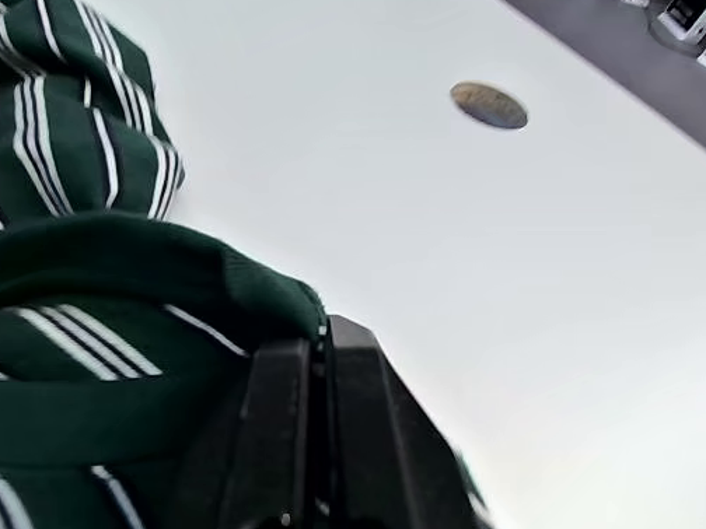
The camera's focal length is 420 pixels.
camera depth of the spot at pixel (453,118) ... 0.273 m
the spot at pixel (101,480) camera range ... 0.096 m
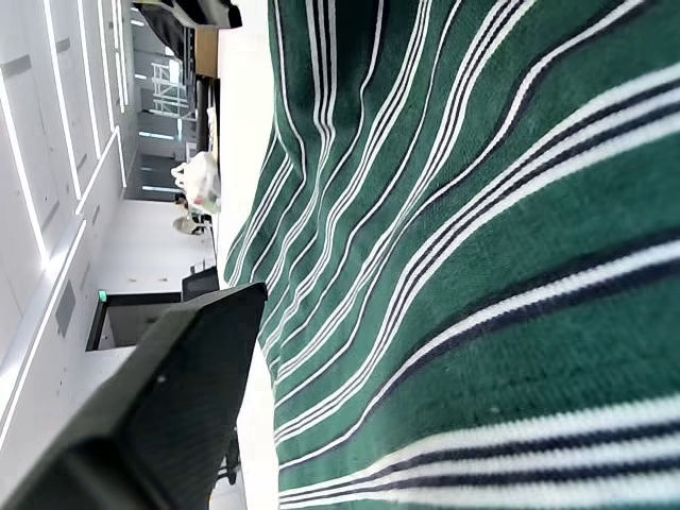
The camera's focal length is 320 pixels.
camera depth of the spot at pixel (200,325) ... 0.069 m
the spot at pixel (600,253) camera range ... 0.070 m
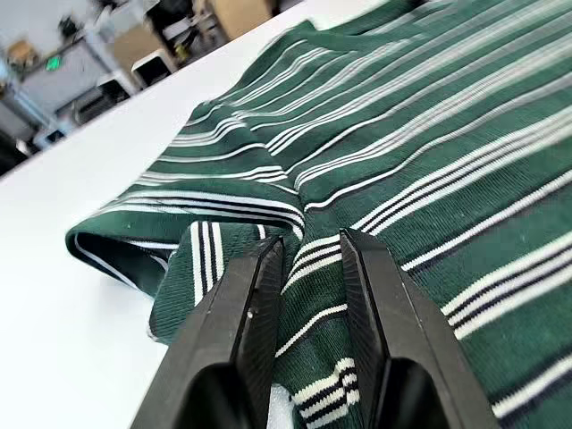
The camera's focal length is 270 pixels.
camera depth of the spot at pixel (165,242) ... 0.118 m
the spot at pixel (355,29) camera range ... 0.253 m
